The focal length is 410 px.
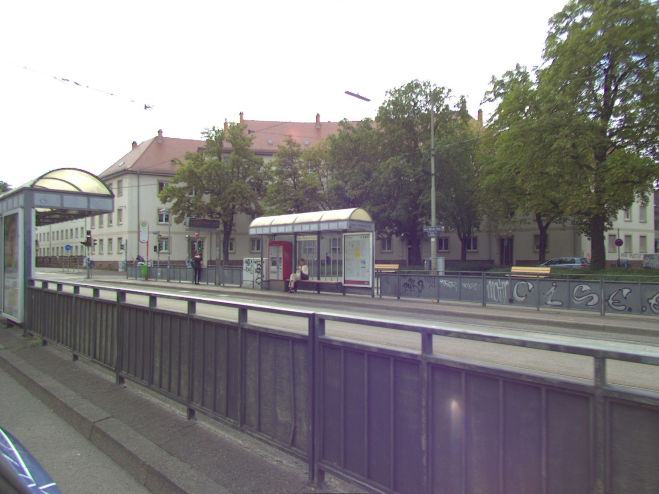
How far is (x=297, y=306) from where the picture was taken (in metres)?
12.3

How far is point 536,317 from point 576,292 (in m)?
2.10

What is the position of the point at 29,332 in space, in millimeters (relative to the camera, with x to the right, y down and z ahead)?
(-4707, 1309, 6592)

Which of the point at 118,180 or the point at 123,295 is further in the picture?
the point at 118,180

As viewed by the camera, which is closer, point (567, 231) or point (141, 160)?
point (567, 231)

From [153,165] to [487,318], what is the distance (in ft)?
144

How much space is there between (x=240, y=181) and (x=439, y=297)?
100 feet

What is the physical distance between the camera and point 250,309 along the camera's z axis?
39.0ft

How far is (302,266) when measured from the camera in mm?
16083

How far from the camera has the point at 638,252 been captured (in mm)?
40516

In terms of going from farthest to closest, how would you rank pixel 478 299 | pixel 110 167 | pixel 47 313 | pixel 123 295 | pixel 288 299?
pixel 110 167 → pixel 123 295 → pixel 288 299 → pixel 478 299 → pixel 47 313

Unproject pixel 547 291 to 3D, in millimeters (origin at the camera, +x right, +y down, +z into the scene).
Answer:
(5542, 1090, 10299)

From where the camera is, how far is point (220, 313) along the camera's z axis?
11.1 m

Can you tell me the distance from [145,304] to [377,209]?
16.0 metres

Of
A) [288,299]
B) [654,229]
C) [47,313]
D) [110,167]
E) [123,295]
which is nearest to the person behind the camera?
[47,313]

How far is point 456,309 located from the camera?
10018 mm

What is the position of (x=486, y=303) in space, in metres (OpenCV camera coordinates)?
(4.39, 1.53, 11.38)

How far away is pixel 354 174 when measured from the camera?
29.7m

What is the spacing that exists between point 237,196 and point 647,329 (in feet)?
114

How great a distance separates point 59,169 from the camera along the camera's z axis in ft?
24.1

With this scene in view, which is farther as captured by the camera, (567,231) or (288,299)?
(567,231)

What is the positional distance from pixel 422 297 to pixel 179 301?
8.20 m

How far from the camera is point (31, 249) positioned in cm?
699
